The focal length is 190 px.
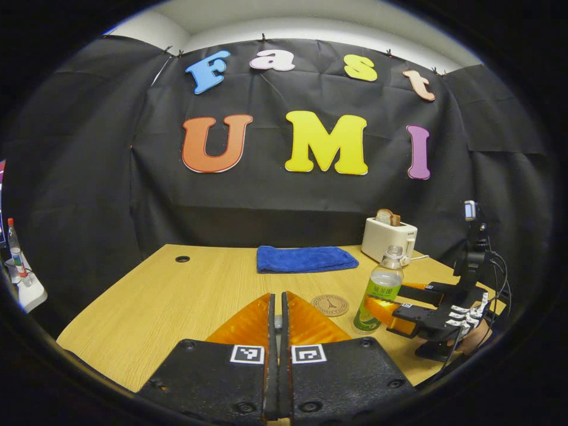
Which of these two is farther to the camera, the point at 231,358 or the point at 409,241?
the point at 409,241

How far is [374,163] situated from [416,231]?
14.52 inches

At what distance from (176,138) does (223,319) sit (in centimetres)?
81.9

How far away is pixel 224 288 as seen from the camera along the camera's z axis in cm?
44.2

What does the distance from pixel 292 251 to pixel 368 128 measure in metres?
0.675

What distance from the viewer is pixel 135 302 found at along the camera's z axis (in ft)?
0.973

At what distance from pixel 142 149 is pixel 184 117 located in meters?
0.261

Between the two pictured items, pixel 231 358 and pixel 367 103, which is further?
pixel 367 103

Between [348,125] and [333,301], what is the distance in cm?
74.7

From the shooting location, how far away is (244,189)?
0.716 metres

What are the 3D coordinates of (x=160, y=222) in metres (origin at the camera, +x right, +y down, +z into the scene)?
(-0.558, 0.047, 0.726)

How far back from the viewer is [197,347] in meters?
0.058

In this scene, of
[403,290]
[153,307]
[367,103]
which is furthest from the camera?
[367,103]

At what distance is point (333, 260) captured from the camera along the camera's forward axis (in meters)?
0.584

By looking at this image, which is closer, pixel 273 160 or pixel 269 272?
pixel 269 272

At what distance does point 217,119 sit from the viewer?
701mm

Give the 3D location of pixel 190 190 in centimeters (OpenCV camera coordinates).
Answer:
(-38.6, -10.9, 70.8)

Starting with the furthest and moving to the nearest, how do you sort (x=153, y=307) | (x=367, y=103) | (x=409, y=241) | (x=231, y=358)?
(x=367, y=103)
(x=409, y=241)
(x=153, y=307)
(x=231, y=358)

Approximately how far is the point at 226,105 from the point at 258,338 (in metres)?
0.913

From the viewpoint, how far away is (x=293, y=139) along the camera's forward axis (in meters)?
0.709

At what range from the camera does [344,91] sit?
679 millimetres

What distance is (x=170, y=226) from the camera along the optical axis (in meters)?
0.732

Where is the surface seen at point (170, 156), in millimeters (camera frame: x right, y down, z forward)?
(-498, -289, 692)
